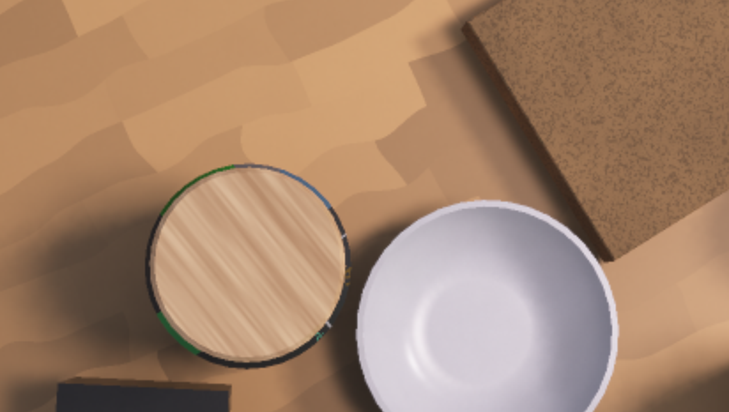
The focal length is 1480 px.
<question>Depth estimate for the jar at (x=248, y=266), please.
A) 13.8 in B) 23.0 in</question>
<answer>B</answer>
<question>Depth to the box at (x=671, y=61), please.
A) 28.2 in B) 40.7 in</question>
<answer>A</answer>
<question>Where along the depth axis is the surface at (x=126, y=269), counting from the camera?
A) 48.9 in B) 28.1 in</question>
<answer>B</answer>
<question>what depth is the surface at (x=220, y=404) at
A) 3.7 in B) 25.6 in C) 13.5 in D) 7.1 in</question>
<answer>B</answer>
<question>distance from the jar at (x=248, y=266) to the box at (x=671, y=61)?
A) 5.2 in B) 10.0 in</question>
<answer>B</answer>
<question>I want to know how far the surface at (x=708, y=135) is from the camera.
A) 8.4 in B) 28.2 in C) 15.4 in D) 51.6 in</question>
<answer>B</answer>
